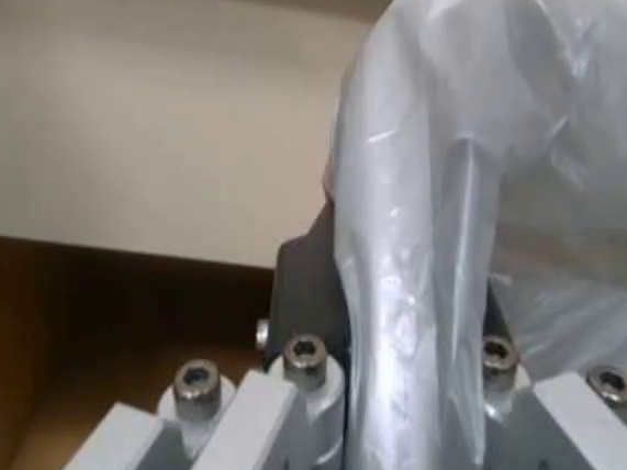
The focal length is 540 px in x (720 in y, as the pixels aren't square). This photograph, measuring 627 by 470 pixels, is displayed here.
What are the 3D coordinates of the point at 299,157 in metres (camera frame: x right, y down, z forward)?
(-0.008, -0.035, 0.320)

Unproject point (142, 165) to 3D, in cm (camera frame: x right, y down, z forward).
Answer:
(-9.9, -3.1, 31.4)

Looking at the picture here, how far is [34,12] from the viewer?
280mm

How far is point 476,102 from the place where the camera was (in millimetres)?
117

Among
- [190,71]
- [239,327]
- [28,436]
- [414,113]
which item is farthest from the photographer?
[239,327]

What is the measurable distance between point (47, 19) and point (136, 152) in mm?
68

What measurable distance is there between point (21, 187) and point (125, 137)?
0.221 ft

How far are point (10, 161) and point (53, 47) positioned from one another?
0.06 m

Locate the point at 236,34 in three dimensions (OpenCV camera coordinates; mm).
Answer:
(-41, -81, 290)

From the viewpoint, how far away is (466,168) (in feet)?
0.37

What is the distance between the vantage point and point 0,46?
28.7 cm

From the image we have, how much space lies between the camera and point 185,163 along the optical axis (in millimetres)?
316

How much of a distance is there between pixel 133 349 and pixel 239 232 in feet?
1.09

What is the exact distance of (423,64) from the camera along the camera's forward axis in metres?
0.12

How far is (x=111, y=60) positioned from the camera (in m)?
0.29

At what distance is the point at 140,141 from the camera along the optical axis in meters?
0.31

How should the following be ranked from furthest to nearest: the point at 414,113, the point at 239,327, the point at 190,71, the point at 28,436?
the point at 239,327 → the point at 28,436 → the point at 190,71 → the point at 414,113

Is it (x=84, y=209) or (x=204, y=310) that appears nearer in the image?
(x=84, y=209)

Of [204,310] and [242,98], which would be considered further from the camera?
[204,310]

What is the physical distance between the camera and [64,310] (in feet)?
1.94

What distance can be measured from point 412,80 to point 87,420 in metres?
0.51

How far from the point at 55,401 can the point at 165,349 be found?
0.392 feet

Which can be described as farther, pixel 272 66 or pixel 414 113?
pixel 272 66
